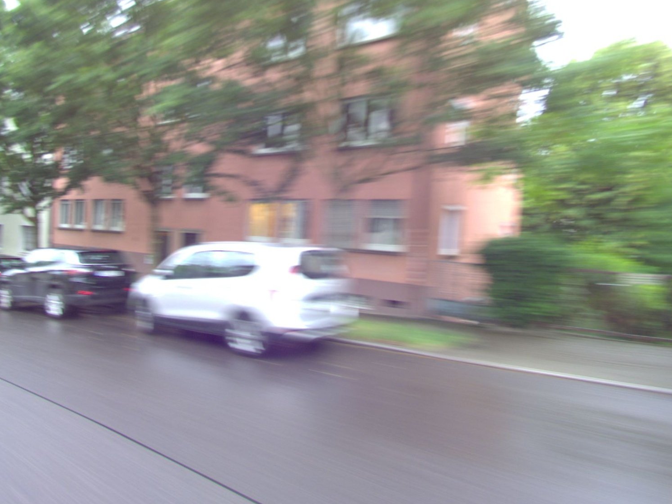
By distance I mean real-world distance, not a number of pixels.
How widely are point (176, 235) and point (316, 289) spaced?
12136 millimetres

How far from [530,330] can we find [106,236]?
17.3 metres

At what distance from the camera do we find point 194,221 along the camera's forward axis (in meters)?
16.5

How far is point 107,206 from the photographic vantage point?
19460 mm

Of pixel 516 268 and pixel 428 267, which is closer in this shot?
pixel 516 268

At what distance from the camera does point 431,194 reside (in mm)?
11877

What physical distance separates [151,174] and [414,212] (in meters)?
7.39

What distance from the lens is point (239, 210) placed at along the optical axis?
15.3 metres

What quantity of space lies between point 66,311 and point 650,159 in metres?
13.4

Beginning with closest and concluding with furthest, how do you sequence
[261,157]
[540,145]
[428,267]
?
1. [540,145]
2. [428,267]
3. [261,157]

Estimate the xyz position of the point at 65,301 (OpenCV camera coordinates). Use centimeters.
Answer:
(-596, 107, 944)

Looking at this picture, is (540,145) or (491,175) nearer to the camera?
(540,145)

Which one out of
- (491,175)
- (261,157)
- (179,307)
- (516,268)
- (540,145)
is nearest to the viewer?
(179,307)

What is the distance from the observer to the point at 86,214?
801 inches

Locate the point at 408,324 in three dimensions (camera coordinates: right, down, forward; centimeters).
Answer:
(178, 173, 1142)

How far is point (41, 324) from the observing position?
932 centimetres

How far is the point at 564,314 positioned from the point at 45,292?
11512 mm

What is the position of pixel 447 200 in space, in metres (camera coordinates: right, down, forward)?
(2.98, -1.35, 12.47)

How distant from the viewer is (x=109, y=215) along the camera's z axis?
64.0 ft

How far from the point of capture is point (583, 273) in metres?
9.96

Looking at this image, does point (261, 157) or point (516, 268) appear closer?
point (516, 268)

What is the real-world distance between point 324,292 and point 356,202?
685 cm

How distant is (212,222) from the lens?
16.0 m
